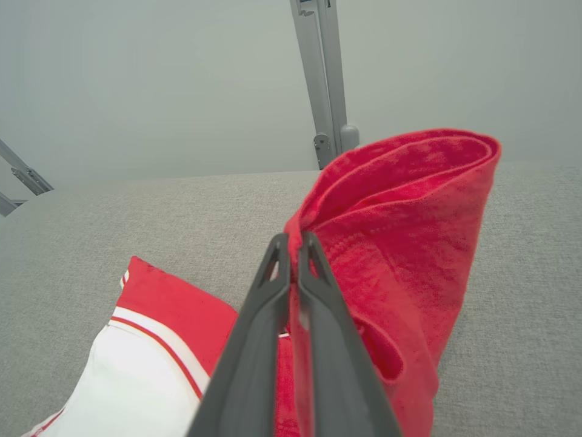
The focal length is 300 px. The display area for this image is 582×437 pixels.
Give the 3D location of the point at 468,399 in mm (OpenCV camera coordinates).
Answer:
(115, 117, 193)

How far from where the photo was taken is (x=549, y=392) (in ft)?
0.610

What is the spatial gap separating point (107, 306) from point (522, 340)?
36.7 cm

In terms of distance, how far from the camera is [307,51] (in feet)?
1.804

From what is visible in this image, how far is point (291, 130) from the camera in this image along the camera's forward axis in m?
0.680

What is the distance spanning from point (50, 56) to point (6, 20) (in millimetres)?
103

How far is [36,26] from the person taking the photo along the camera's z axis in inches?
23.26

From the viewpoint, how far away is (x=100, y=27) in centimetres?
57.4

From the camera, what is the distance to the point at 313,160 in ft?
2.410

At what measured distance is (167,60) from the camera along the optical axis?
0.606 m

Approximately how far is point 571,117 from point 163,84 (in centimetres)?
82.2

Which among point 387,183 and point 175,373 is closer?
point 387,183

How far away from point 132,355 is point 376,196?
0.237m

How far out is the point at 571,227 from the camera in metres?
0.261

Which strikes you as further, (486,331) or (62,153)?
(62,153)

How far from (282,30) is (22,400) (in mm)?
621

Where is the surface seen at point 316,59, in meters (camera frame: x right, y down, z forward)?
(0.047, -0.298, 0.558)

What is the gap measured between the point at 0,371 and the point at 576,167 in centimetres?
64.0

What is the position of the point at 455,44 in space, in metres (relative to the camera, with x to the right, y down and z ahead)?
(0.277, -0.294, 0.500)

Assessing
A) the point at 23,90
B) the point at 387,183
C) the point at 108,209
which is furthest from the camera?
the point at 23,90

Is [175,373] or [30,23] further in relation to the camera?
[30,23]

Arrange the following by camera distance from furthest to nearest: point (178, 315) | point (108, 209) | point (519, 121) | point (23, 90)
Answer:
point (23, 90) > point (519, 121) > point (108, 209) > point (178, 315)

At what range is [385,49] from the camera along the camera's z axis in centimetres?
52.8
